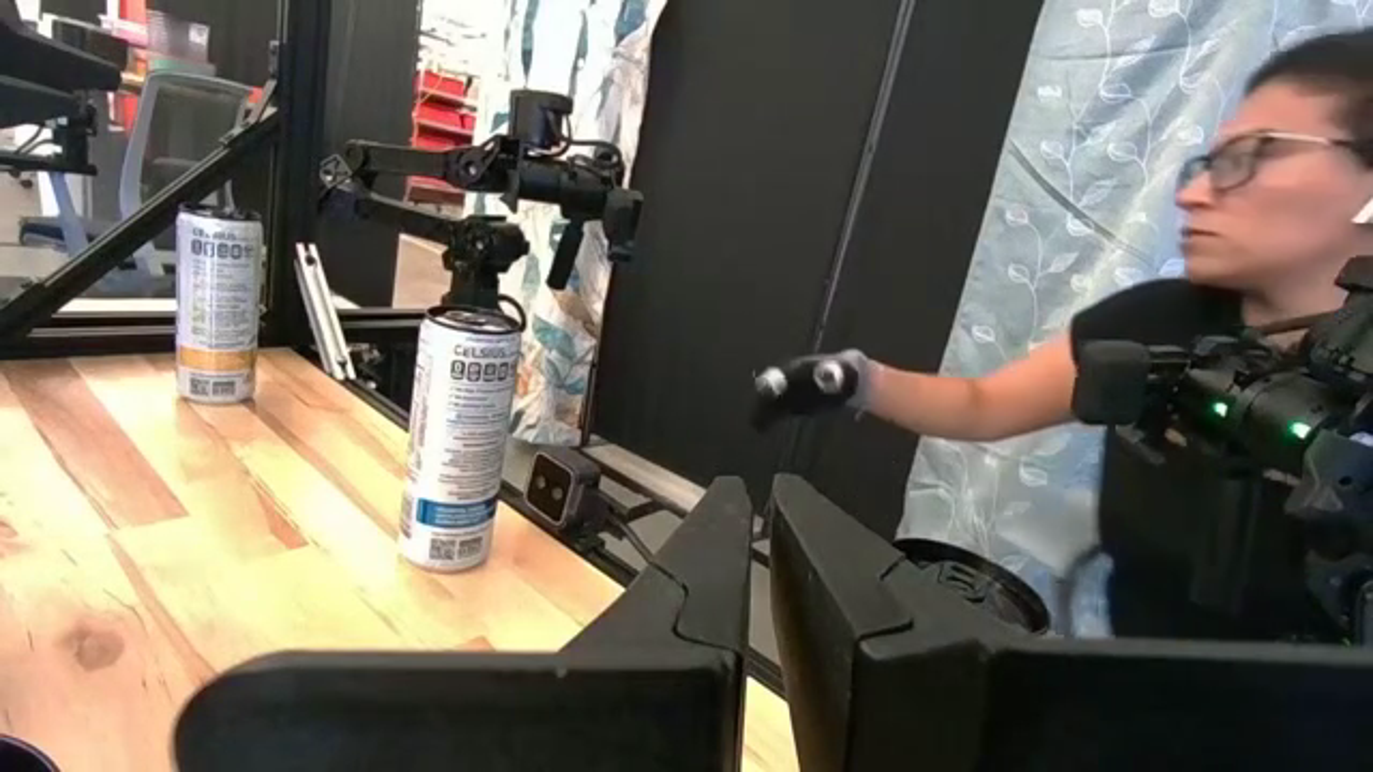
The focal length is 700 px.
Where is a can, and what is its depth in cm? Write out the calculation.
Position in the image: (217, 232)
Edges: (219, 209), (219, 402)
Span in pixels = 402 − 209 = 193 px
Real span ≈ 15.7 cm
Depth = focal length × real span / span in pixels = 700 × 15.7 / 193 = 56.9 cm
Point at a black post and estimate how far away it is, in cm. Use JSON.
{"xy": [303, 56], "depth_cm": 63.5}
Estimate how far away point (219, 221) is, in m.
0.534
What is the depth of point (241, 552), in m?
0.407
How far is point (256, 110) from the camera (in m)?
0.641
